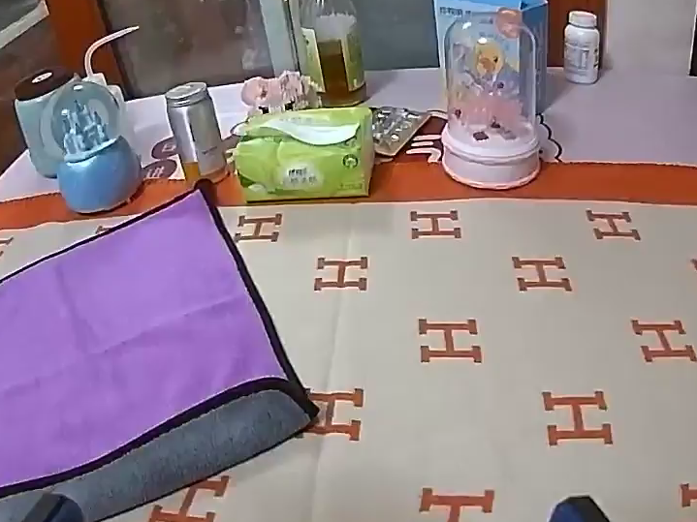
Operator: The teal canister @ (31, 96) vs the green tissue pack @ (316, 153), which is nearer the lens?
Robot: the green tissue pack
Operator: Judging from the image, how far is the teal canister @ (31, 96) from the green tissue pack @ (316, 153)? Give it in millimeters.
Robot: about 420 millimeters
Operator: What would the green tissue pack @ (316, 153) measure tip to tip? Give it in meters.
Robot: about 0.141 meters
